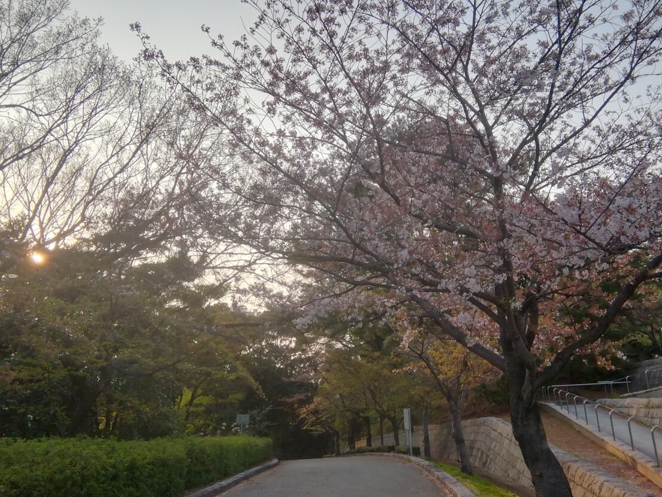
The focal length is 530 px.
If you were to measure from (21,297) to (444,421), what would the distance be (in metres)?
21.9

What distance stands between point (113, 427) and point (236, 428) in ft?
35.1

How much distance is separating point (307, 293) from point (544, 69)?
5099mm

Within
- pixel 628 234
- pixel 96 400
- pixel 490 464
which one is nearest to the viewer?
pixel 628 234

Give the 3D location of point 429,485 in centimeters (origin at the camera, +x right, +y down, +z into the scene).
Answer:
(213, 510, 1144)

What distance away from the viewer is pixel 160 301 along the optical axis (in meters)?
12.5

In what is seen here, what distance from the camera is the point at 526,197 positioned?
6.59 metres

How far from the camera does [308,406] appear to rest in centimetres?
3247

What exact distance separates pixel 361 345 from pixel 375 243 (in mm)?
18844

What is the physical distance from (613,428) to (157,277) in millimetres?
10707

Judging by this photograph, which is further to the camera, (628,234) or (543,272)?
(543,272)

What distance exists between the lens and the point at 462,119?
8035 millimetres

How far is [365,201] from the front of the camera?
772 centimetres

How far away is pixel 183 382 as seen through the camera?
57.2 feet

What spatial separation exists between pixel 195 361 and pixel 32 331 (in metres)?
6.84

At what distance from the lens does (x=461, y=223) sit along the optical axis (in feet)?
24.8

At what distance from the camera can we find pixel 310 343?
15.7 meters

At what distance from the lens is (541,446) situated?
23.9ft

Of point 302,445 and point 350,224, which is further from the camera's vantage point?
point 302,445

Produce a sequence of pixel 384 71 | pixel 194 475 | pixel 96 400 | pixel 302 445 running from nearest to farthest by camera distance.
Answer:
pixel 384 71
pixel 194 475
pixel 96 400
pixel 302 445

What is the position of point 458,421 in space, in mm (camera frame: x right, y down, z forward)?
(3798, 5175, 15863)

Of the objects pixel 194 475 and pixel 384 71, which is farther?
pixel 194 475

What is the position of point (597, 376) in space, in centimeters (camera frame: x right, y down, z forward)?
(1192, 570, 2373)
